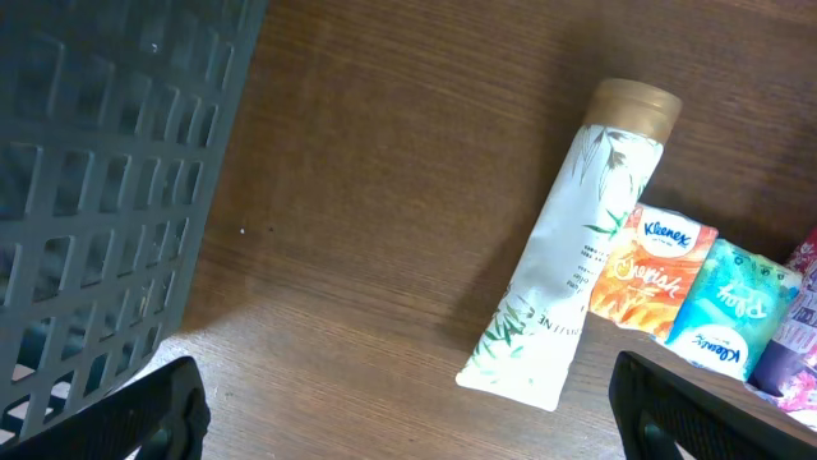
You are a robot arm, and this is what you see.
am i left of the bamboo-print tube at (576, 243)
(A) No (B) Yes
B
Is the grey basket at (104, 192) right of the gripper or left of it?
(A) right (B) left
B
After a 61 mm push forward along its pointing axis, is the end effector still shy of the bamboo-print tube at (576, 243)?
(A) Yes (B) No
A
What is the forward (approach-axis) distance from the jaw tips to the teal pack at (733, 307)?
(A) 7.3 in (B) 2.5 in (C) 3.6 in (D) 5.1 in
D
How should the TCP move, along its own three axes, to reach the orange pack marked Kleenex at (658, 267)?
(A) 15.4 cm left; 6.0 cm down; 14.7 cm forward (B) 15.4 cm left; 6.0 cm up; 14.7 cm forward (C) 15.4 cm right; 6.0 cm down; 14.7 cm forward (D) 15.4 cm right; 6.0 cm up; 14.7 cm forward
C
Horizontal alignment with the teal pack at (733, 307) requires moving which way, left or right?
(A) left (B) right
B
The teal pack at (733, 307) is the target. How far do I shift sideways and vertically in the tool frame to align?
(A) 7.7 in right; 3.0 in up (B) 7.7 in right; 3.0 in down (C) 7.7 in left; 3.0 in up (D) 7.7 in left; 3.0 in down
B
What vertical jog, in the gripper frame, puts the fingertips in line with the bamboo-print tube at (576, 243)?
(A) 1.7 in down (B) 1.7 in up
A
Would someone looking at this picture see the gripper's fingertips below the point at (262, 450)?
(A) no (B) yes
A
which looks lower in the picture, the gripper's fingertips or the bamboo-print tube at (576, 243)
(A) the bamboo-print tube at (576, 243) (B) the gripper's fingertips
B
